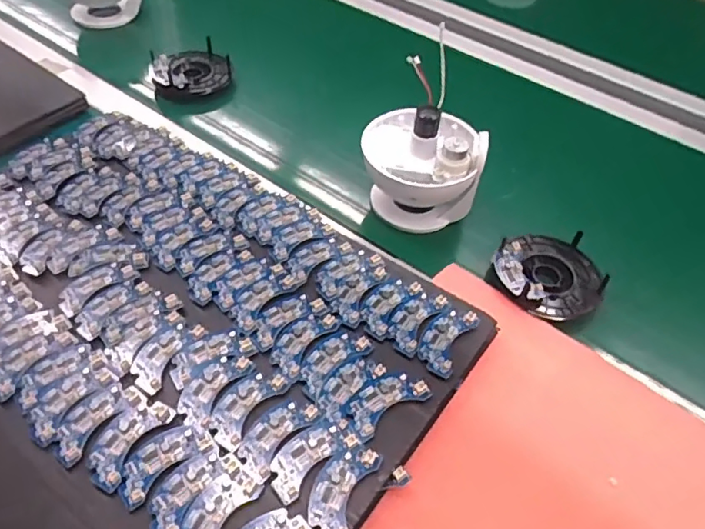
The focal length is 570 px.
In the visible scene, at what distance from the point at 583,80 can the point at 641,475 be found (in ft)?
1.940

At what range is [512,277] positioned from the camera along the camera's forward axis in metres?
0.524

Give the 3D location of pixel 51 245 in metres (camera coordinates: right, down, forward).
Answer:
(-0.267, -0.017, 0.502)

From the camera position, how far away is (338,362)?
1.411 ft

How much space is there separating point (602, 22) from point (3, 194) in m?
1.243

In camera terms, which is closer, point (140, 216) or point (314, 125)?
point (140, 216)

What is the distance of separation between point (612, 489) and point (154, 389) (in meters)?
0.341

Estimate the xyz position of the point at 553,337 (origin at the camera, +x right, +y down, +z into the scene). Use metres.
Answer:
(0.174, 0.063, 0.488)

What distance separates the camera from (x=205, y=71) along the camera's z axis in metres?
0.734

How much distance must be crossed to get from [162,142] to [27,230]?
6.37 inches

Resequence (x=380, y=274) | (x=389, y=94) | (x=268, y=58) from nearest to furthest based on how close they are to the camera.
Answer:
(x=380, y=274) < (x=389, y=94) < (x=268, y=58)

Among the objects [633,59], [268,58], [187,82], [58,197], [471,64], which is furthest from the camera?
[633,59]

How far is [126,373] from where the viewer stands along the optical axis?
42.2cm

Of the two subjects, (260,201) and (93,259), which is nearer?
(93,259)

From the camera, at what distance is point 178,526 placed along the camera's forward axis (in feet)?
1.152

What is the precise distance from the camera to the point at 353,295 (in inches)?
18.68

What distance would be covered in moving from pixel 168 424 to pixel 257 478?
76mm

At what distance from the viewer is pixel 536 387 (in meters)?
0.456

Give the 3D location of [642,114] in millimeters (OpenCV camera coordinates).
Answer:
(395, -205, 771)

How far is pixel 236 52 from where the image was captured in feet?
3.946

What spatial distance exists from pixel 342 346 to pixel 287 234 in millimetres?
133

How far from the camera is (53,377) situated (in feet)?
1.373
